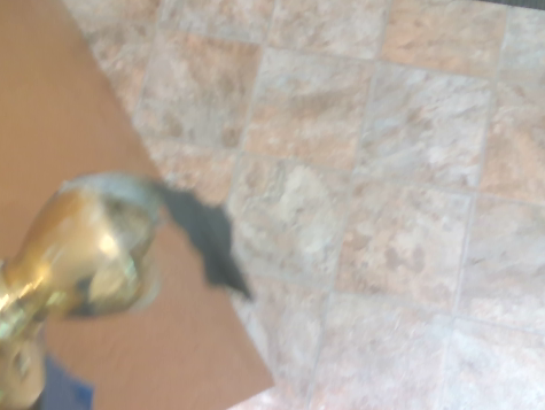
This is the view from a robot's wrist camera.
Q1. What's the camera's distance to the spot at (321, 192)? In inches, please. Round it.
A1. ~47 inches

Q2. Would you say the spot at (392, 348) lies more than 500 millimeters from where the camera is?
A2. yes

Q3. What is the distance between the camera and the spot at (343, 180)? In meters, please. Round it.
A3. ~1.20 meters

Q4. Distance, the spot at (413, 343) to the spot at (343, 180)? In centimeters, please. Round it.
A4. ~29 centimeters

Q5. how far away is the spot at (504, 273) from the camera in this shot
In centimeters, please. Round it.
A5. ~114 centimeters

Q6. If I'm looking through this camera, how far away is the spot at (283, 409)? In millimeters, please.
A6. ~1109 millimeters

